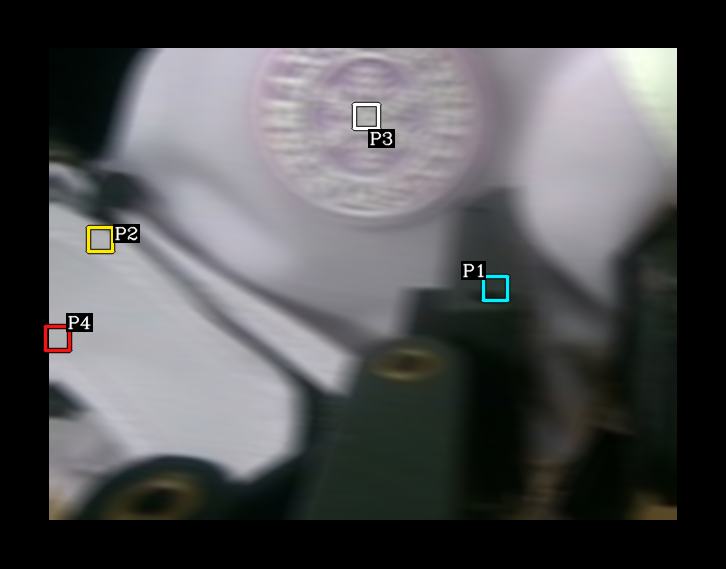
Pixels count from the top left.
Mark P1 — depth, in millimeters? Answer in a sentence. From where the picture was taken, mark P1 is about 77 millimeters away.
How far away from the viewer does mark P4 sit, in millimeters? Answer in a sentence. Judging by eye, mark P4 is 136 millimeters from the camera.
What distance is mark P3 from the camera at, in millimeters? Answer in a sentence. The camera's distance to mark P3 comes out to 92 millimeters.
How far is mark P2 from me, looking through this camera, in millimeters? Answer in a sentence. The distance from the camera to mark P2 is 128 millimeters.
